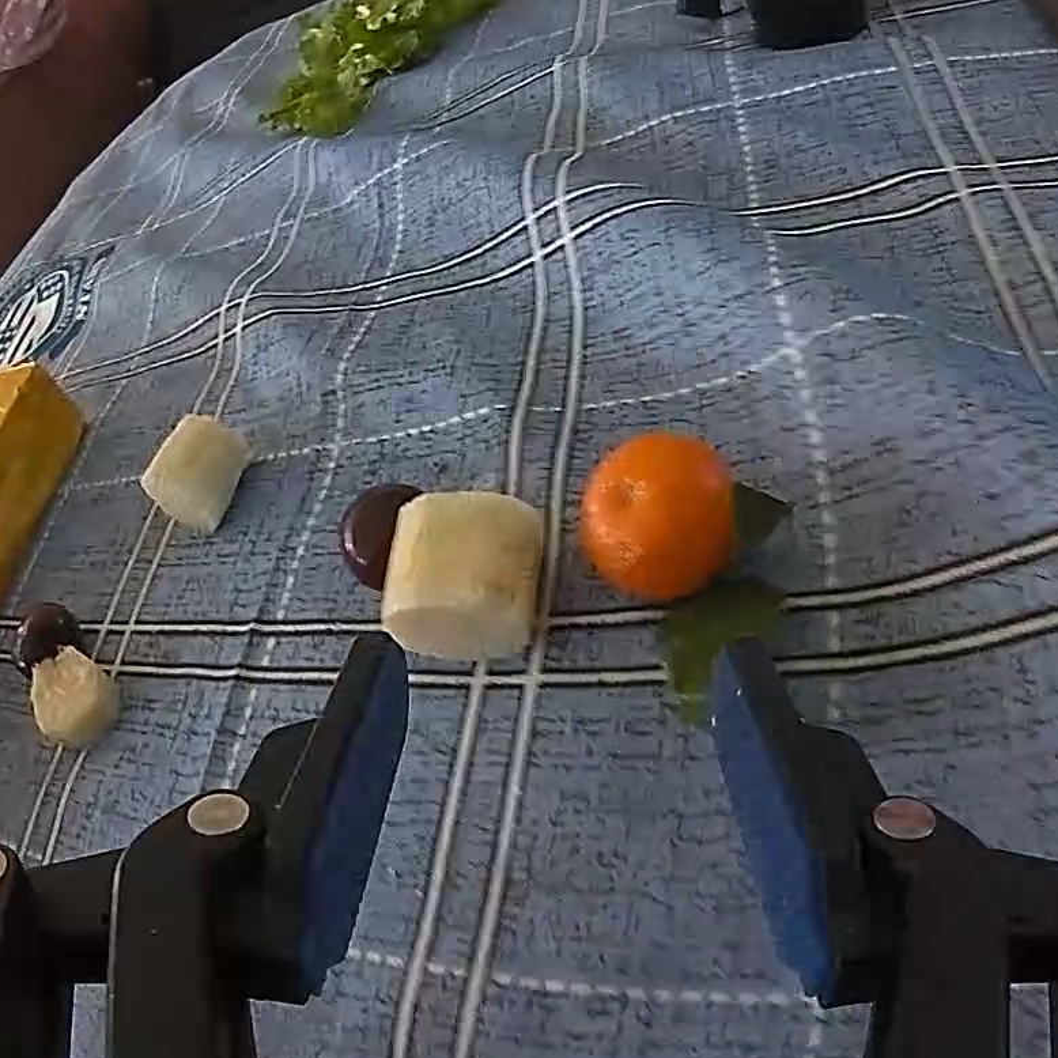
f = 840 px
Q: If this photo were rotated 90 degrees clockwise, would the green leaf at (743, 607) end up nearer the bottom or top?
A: Bottom.
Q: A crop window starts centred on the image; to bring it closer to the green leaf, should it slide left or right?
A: Right.
